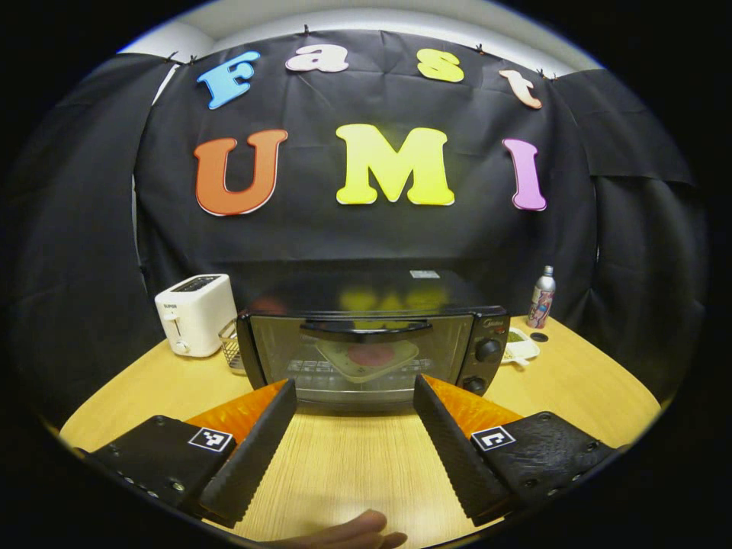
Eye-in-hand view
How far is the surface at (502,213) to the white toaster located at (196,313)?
0.905m.
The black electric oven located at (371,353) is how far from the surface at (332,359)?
0.047m.
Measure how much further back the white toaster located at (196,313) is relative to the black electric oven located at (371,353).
0.112m.
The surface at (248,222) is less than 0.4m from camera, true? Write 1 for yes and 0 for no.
0
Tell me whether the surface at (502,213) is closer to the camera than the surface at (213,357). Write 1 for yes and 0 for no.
0
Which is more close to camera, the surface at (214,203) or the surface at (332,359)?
The surface at (332,359).
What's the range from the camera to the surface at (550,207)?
0.709m.
